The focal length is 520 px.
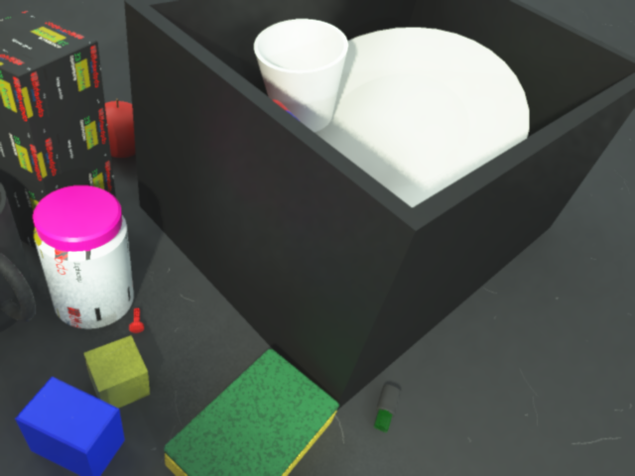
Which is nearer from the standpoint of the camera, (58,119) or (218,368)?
(58,119)

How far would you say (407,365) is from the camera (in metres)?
0.486

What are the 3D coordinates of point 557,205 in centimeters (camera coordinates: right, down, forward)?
(27.1, -3.6, 59.4)

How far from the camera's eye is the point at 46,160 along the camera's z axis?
41.3 cm

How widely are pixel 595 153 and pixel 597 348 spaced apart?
8.04 inches

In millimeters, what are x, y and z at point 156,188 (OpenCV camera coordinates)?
(-157, -48, 512)

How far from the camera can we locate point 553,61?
22.53 inches

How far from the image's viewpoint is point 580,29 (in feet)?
3.970

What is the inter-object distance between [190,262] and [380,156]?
0.217m

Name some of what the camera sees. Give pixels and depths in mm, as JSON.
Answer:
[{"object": "cup", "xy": [303, 54], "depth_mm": 525}, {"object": "cube", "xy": [118, 372], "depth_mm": 392}, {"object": "block", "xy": [71, 428], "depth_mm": 340}, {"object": "sponge", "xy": [254, 424], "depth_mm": 391}]

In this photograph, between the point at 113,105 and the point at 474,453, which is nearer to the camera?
the point at 474,453

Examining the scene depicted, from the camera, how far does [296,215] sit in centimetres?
36.0

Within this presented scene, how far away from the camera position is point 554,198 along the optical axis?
0.548 metres

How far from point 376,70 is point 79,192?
13.01 inches

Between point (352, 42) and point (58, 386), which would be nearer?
point (58, 386)

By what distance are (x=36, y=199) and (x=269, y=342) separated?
0.766 ft

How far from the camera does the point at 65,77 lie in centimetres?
39.4

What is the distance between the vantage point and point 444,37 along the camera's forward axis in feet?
1.830
